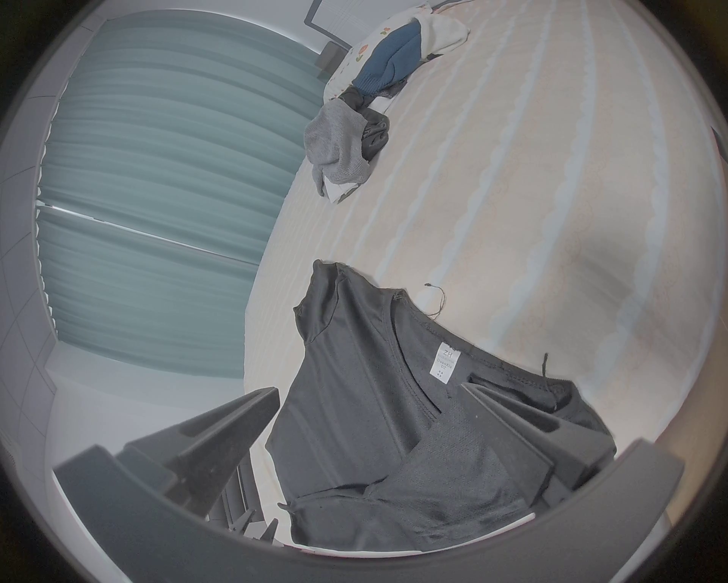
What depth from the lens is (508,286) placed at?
132 mm

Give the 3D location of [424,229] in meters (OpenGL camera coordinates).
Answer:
(0.069, 0.070, -0.211)

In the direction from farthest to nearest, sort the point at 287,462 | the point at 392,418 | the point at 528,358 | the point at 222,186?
the point at 222,186 → the point at 287,462 → the point at 392,418 → the point at 528,358

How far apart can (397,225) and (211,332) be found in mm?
2202

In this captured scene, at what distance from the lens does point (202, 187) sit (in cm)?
103.1

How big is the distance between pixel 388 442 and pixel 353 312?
160 millimetres

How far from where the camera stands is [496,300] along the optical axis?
0.453 ft

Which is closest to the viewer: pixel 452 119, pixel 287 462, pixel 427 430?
pixel 427 430

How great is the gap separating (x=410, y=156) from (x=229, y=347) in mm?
2399

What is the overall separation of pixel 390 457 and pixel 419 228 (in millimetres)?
255

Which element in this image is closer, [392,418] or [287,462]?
[392,418]

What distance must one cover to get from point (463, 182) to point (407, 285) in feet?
0.423

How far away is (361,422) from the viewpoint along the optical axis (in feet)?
0.703

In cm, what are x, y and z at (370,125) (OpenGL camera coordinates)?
(1.4, 32.8, -31.7)

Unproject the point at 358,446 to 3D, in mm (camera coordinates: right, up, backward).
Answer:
(-7, -193, -207)

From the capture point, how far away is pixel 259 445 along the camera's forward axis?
22.90 inches

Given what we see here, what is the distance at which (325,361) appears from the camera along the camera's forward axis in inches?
11.84

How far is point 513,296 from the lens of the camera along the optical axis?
12.8 cm

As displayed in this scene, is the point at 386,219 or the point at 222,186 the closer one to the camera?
the point at 386,219

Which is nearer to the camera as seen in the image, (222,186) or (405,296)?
(405,296)

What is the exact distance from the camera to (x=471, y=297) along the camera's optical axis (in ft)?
0.512

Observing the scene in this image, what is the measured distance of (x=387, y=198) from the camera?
27.6cm

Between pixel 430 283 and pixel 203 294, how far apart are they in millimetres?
1939
